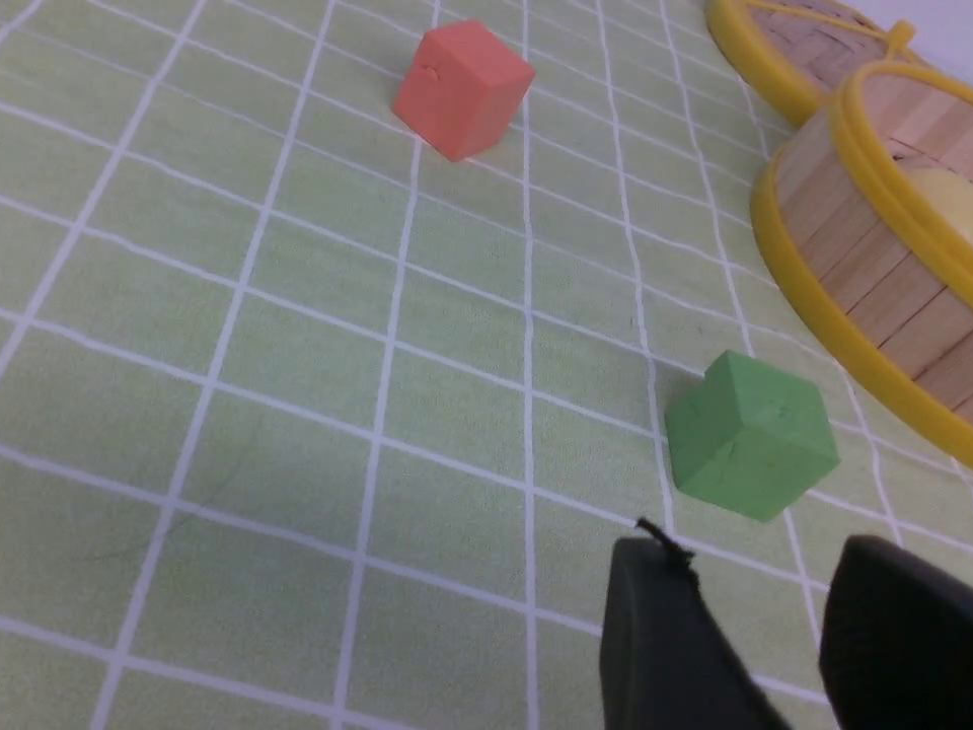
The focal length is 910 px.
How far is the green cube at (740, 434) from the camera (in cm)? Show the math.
True size ≈ 5.3 cm
Opposite edges: (669, 405), (830, 471)
Apparent size = sqrt((830 - 669)^2 + (471 - 405)^2) = 174 px
Distance from the camera = focal length * true size / apparent size = 910 * 5.3 / 174 = 27.7 cm
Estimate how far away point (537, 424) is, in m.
0.29
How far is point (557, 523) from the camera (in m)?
0.26
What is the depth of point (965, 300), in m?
0.34
